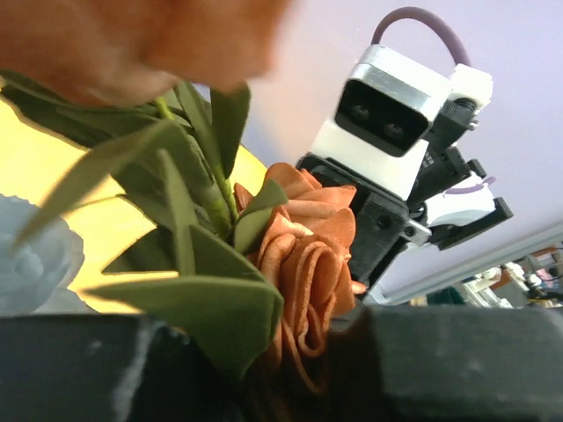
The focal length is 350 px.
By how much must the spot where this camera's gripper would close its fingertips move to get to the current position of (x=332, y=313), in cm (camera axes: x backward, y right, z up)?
(7.0, 1.5, -0.5)

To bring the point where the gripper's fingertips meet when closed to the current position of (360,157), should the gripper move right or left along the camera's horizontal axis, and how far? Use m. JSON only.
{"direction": "right", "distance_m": 0.045}

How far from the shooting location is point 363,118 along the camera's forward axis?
0.171 m

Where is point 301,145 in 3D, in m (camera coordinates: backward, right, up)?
(-0.885, 0.048, 0.172)

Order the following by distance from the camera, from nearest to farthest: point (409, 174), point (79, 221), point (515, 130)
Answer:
point (409, 174) < point (79, 221) < point (515, 130)

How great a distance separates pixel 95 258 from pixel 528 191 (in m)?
0.809

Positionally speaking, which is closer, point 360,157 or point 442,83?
point 442,83

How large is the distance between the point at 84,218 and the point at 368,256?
0.530m

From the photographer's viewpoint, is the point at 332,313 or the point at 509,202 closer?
the point at 332,313

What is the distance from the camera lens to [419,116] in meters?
0.153

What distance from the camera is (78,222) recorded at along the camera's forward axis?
0.549 metres

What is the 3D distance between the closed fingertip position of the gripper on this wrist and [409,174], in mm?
88

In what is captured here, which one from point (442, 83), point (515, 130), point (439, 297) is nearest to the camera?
point (442, 83)

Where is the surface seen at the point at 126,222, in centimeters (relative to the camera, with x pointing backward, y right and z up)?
(-59.9, -27.2, -1.7)

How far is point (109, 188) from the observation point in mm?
612

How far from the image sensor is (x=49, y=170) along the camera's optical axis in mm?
562

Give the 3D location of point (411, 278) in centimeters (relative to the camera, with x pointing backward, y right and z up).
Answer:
(-90.3, 33.7, -17.1)

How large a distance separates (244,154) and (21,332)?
2.886 ft

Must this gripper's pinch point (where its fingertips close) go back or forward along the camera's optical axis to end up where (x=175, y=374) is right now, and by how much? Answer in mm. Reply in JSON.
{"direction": "back", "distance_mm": 118}

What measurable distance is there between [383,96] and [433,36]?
0.621 meters

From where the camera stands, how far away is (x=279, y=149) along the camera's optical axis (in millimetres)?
921

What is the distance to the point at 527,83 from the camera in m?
0.615

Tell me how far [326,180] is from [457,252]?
2.476 ft

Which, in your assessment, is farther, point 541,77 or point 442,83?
point 541,77

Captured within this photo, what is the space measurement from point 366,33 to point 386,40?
0.149ft

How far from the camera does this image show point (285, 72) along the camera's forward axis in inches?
32.41

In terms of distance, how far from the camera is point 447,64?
0.659 metres
